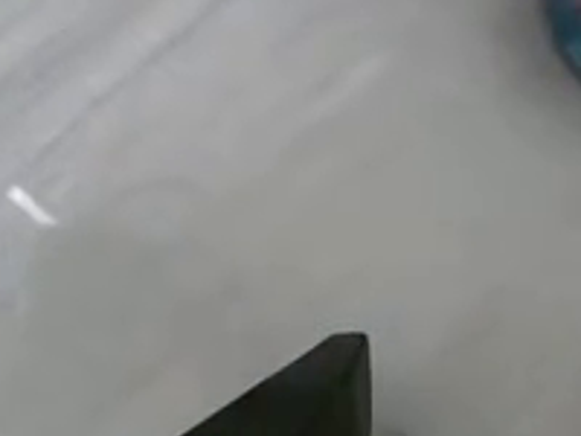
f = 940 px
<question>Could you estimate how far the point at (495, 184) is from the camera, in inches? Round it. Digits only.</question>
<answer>13</answer>
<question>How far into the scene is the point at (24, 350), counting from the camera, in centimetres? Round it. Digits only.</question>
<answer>30</answer>
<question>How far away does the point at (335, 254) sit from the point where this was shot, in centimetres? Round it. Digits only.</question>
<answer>31</answer>
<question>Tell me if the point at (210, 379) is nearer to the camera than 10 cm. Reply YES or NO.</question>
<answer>NO.</answer>
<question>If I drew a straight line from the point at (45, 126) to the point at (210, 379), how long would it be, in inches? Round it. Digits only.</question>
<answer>4</answer>
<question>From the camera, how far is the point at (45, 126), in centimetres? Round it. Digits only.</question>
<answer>30</answer>
